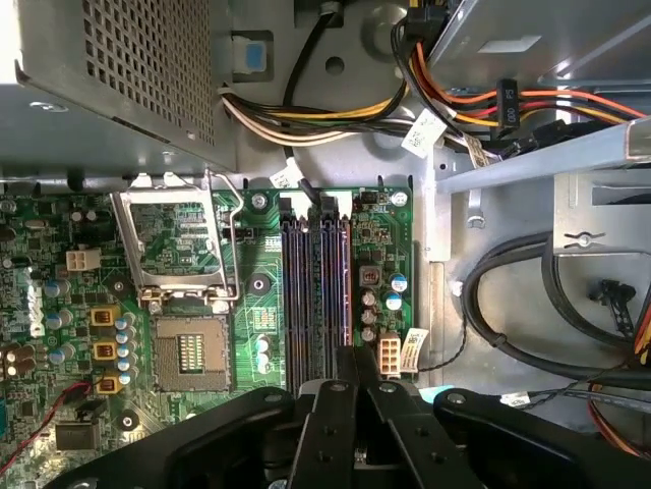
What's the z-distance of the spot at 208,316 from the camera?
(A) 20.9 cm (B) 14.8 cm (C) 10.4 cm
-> A
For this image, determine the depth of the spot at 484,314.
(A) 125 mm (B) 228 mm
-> B
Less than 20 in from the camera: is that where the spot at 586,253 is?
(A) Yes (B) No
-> A
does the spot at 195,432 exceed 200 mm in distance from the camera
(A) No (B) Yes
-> A
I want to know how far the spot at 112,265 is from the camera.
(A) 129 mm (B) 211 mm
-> B
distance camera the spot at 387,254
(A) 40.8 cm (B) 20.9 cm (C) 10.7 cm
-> B
